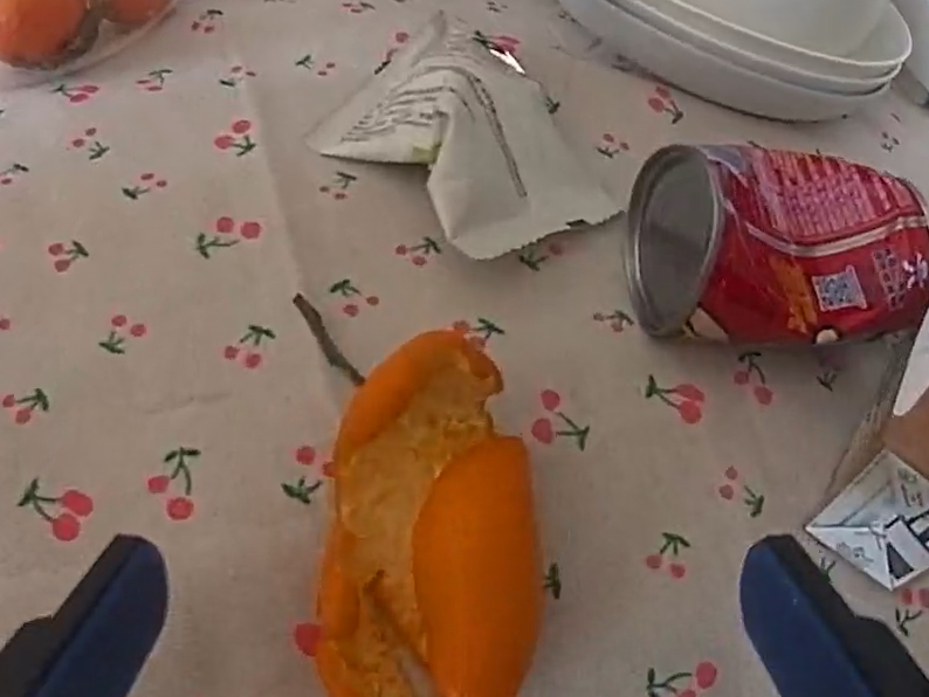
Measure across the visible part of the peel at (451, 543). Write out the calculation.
Physical span ≈ 4.0 cm
Opposite edges: (328, 541), (537, 546)
Span in pixels = √((537 - 328)² + (546 - 541)²) = 209 px
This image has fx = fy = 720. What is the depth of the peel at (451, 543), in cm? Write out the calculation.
Depth = focal length · physical span / span in pixels = 720 · 4.0 / 209 = 13.8 cm
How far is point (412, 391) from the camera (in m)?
0.14
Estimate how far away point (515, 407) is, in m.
0.17
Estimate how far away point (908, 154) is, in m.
0.27
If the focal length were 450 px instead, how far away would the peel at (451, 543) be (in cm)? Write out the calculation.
Depth = focal length · physical span / span in pixels = 450 · 4.0 / 209 = 8.6 cm
